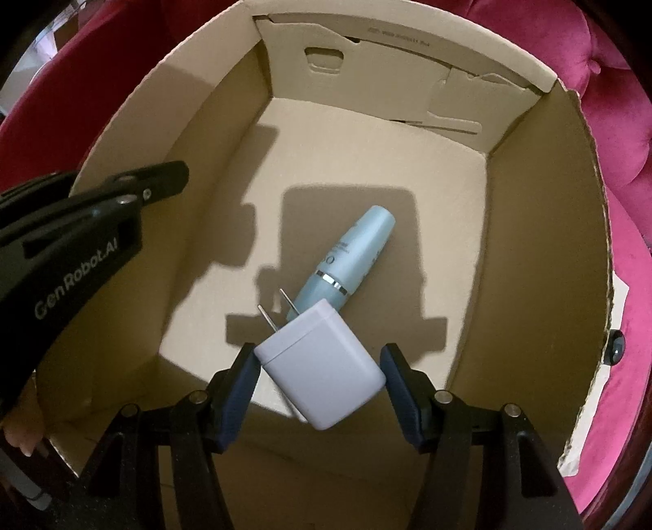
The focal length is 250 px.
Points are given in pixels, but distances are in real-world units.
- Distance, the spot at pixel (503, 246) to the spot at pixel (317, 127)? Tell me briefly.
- Estimated: 0.166 m.
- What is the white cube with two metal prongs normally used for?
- It plugs into a wall outlet to charge electronic devices.
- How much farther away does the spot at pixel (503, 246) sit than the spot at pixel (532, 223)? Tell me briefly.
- by 0.031 m
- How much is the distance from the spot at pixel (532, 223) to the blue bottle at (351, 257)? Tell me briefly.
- About 0.110 m, straight-line.
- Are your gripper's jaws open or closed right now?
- Open, with a gap between them
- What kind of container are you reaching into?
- A cardboard box
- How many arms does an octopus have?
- Eight arms
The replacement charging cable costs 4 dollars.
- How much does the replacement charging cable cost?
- The replacement charging cable costs 4 dollars.
